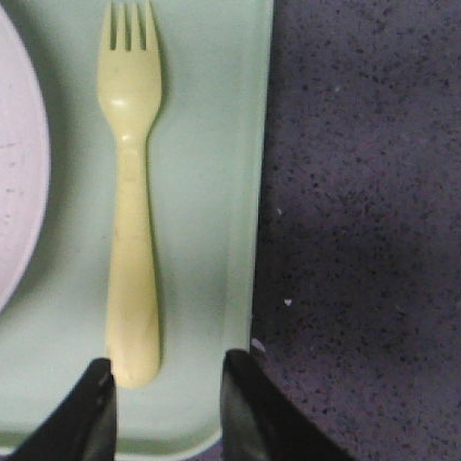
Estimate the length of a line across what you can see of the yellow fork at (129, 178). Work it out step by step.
Real size ≈ 14.5 cm
Opposite edges: (129, 31), (129, 386)
Apparent size = 386 - 31 = 355 px
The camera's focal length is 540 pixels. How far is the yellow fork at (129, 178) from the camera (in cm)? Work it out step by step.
Distance = focal length × real size / apparent size = 540 × 14.5 / 355 = 22.1 cm
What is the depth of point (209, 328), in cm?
22.4
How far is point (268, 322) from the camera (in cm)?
22.7
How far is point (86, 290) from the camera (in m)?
0.224
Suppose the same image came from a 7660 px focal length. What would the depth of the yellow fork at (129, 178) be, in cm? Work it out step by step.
Distance = focal length × real size / apparent size = 7660 × 14.5 / 355 = 312.9 cm
